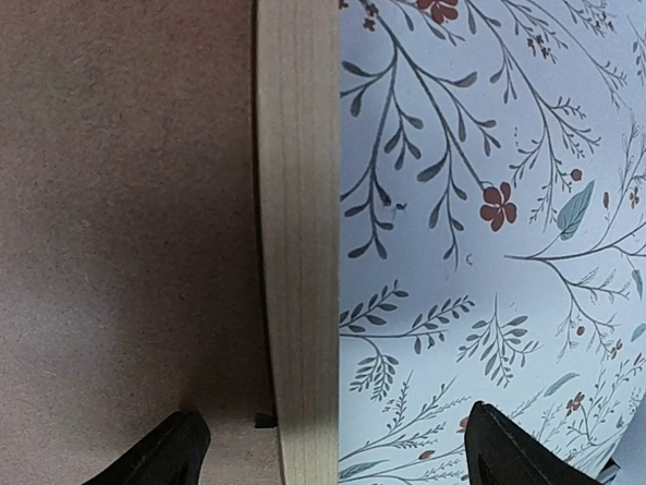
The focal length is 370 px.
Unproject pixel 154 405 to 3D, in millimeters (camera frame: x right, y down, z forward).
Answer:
(-48, 46, 90)

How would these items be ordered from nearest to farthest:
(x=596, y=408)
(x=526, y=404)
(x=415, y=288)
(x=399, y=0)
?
(x=399, y=0)
(x=415, y=288)
(x=526, y=404)
(x=596, y=408)

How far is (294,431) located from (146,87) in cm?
9.8

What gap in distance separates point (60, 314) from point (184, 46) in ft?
0.24

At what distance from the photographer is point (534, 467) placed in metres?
0.06

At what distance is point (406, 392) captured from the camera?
0.454 feet

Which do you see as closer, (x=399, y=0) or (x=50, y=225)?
(x=50, y=225)

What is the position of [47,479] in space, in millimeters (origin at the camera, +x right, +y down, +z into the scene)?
(-97, 82, 86)

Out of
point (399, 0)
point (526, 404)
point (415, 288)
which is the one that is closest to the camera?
point (399, 0)

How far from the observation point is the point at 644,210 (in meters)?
0.16

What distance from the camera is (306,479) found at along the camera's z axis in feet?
0.34

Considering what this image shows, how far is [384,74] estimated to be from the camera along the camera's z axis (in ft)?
0.34

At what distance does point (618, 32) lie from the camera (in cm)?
12.5

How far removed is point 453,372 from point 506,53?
0.417 ft

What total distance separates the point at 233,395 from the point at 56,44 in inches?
3.98

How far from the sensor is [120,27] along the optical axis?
0.07 meters

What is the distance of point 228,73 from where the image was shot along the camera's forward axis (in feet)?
0.25

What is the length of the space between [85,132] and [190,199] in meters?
0.03

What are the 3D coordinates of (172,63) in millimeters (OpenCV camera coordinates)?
(-33, -39, 71)

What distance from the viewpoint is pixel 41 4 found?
2.26 inches

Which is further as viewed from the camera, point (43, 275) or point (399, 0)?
point (399, 0)

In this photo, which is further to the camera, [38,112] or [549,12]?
[549,12]

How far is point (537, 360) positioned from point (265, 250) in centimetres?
15.3
